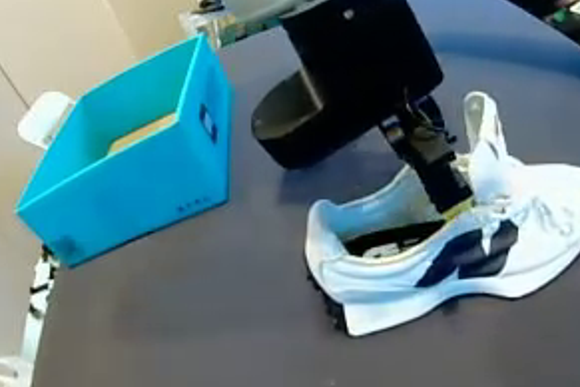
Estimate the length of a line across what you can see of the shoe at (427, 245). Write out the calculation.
Physical span ≈ 24.3 cm
Endpoints: (331, 313), (542, 165)
Span in pixels = √((542 − 331)² + (313 − 165)²) = 258 px
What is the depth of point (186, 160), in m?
0.50
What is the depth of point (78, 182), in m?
0.47
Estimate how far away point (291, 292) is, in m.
0.44
